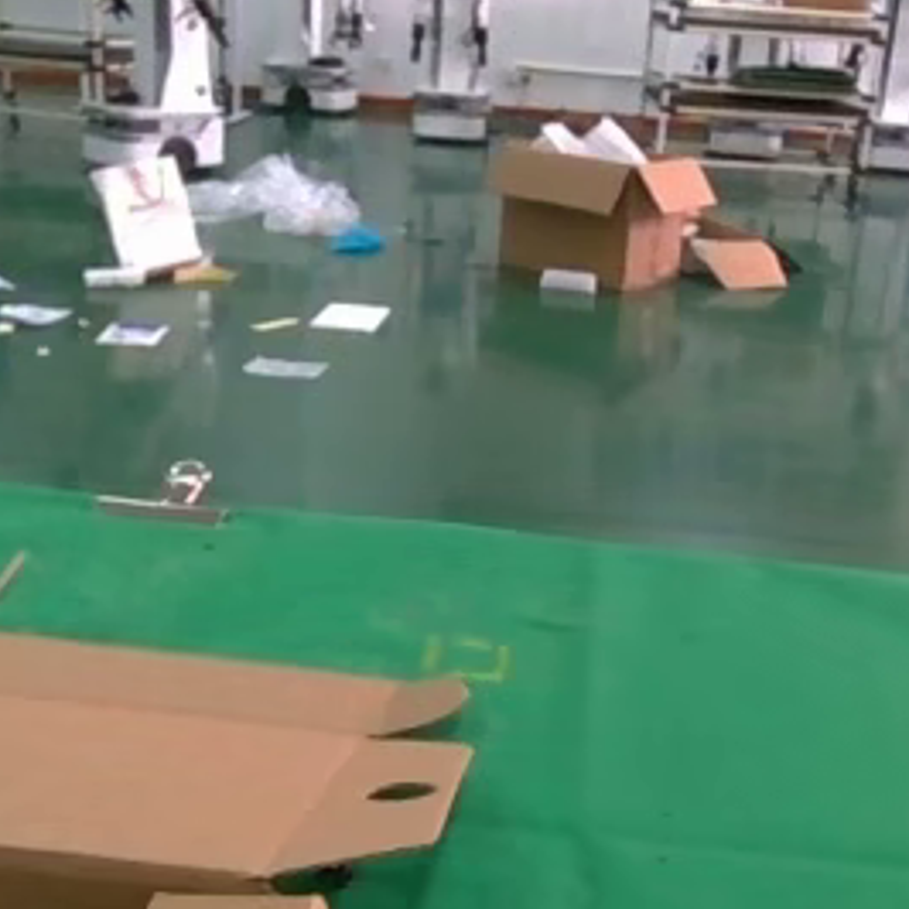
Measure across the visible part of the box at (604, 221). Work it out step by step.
Actual size ≈ 57.5 cm
Edge pixels: (503, 212), (683, 228)
Size in pixels = √((683 − 503)² + (228 − 212)²) = 181 px
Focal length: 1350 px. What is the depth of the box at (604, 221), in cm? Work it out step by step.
Distance = focal length × actual size / size in pixels = 1350 × 57.5 / 181 = 428.9 cm
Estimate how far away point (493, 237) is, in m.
4.79
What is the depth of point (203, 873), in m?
0.40
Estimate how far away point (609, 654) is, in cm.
64.6
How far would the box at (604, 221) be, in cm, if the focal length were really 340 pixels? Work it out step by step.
Distance = focal length × actual size / size in pixels = 340 × 57.5 / 181 = 108.0 cm
